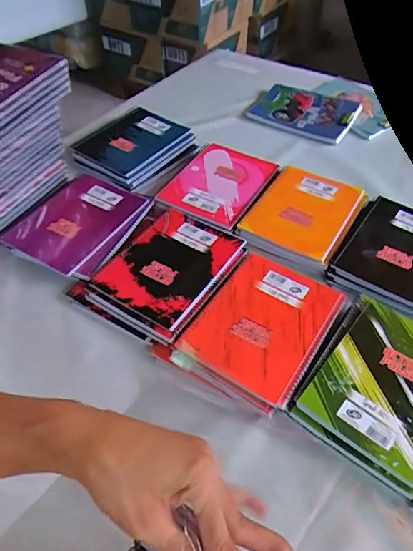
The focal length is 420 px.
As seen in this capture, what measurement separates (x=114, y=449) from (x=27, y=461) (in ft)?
0.181

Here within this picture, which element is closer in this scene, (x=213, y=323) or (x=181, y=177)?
(x=213, y=323)

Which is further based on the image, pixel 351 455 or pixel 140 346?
pixel 140 346

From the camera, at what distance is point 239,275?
624 mm

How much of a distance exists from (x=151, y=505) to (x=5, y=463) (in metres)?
0.092

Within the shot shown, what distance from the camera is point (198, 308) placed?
23.11 inches

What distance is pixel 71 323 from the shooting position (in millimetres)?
614

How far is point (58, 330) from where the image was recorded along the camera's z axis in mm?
611

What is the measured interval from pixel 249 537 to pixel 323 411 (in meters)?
0.262

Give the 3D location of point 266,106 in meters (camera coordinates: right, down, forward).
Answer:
(0.140, -0.394, 0.995)

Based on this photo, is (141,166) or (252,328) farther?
(141,166)

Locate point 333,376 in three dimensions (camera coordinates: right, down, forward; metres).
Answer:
(0.154, 0.122, 0.516)

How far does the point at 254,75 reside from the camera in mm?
1158

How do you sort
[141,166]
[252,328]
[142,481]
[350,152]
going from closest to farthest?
[142,481]
[252,328]
[141,166]
[350,152]

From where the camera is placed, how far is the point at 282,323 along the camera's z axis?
57.0 centimetres

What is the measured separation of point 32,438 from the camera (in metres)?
0.236

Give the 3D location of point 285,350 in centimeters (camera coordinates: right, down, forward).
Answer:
(10.1, 9.5, 54.1)

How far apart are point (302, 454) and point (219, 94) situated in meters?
0.950

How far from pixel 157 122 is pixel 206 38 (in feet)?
5.771

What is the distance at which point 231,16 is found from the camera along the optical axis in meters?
2.426

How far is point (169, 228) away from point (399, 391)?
0.403 meters

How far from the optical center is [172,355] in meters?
0.528

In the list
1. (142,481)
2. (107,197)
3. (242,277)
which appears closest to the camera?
(142,481)
